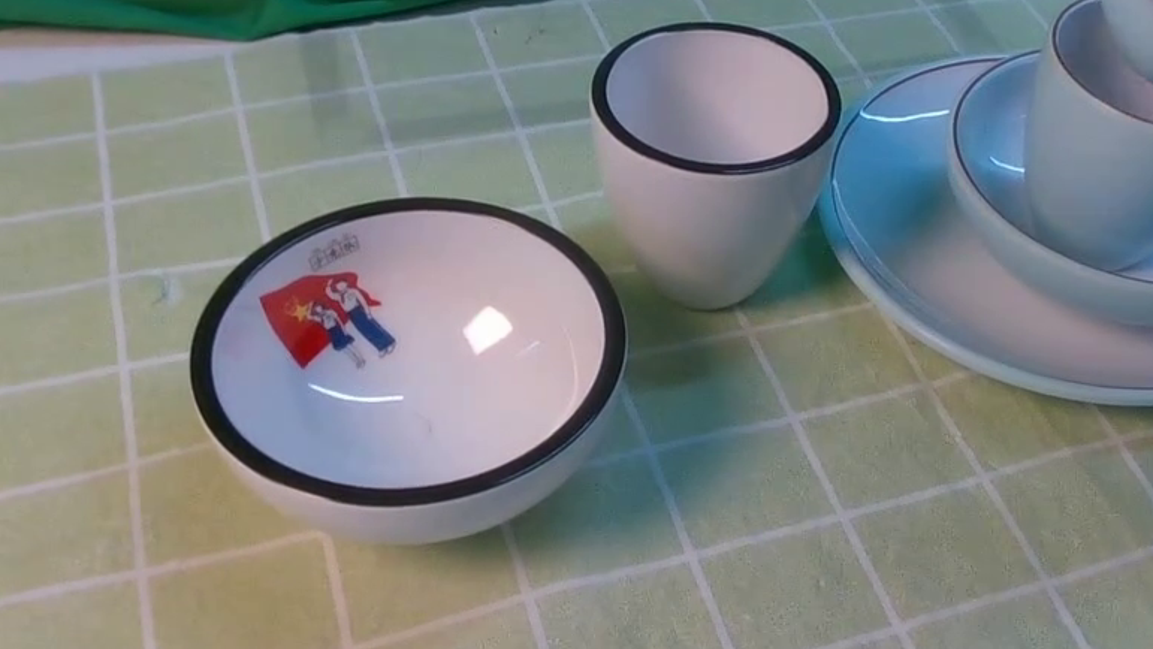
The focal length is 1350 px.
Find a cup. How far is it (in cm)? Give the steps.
Position in the image: (712, 97)
Opposite edges: (715, 23), (715, 308)
Size in the image = 308 - 23 = 285 px
Physical size ≈ 9.2 cm
Depth = focal length × physical size / size in the image = 1350 × 9.2 / 285 = 43.6 cm
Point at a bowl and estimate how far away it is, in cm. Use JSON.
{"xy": [407, 344], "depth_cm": 41.0}
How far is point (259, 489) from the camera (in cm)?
33.1
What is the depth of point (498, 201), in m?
0.480
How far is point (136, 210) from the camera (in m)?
0.461
